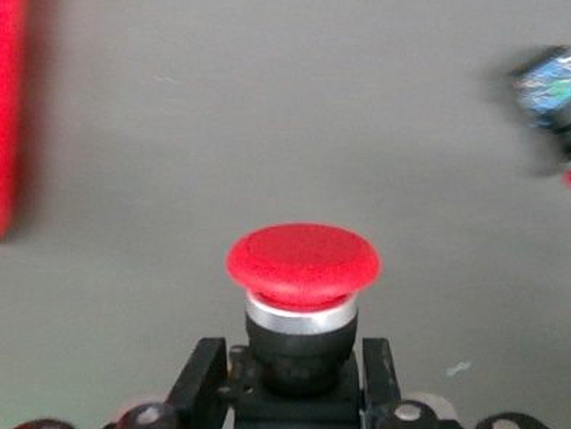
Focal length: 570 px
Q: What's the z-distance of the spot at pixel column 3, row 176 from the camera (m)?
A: About 0.380 m from the camera.
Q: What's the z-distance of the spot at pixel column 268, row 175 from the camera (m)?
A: About 0.368 m from the camera.
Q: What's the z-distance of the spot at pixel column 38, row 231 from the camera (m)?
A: About 0.408 m from the camera.
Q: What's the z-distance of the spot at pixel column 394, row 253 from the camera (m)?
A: About 0.377 m from the camera.
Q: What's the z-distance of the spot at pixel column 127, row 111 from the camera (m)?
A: About 0.364 m from the camera.
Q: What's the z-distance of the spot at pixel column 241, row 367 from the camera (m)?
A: About 0.155 m from the camera.
